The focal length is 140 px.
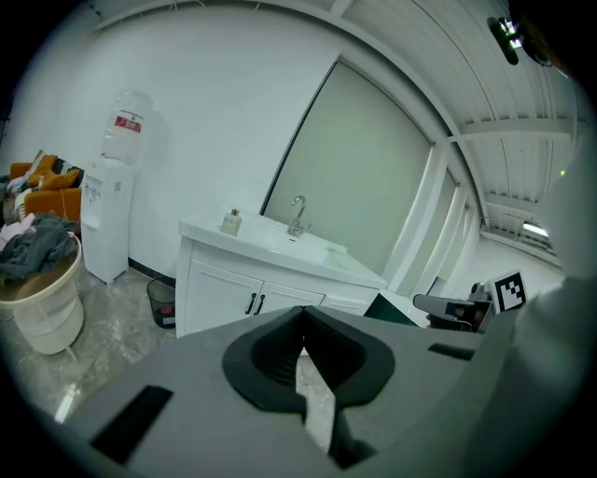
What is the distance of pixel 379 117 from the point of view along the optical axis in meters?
1.071

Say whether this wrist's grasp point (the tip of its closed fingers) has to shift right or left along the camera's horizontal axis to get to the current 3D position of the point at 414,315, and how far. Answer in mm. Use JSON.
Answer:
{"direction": "right", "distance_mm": 824}

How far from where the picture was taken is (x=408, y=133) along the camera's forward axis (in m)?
1.186

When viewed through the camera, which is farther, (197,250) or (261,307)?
(261,307)

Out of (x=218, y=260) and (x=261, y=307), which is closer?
(x=218, y=260)

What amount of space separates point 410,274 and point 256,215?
220.0cm

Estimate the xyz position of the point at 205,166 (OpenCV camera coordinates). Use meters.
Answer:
(-0.618, -0.471, 0.766)

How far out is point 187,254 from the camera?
0.439 meters

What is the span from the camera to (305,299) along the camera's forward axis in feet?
2.017

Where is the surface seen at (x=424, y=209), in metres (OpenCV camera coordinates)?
(1.482, -0.341, 1.334)

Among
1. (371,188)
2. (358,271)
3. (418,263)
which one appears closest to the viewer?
(358,271)

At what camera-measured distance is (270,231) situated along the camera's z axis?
2.940 feet

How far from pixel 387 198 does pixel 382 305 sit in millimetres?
1080

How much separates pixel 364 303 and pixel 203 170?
1291mm

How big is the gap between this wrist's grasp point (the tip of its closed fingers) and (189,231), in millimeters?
474

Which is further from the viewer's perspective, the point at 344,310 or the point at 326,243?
the point at 326,243

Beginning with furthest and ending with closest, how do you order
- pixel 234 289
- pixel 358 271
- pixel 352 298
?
pixel 358 271 > pixel 352 298 > pixel 234 289

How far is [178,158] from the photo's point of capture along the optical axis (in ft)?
2.296

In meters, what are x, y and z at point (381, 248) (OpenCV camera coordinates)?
(0.949, 0.122, 1.496)

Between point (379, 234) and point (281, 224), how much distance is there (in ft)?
3.600

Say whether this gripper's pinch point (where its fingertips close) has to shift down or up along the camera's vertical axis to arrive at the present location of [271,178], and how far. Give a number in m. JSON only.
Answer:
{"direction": "up", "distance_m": 0.450}

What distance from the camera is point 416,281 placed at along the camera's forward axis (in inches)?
72.37

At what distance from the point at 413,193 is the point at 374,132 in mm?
887

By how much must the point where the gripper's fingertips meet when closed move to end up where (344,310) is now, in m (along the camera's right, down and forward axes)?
(0.232, 0.334, 0.580)

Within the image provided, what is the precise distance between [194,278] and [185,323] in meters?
0.287

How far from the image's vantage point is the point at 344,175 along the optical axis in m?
1.158

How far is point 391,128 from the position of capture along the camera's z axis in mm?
1131
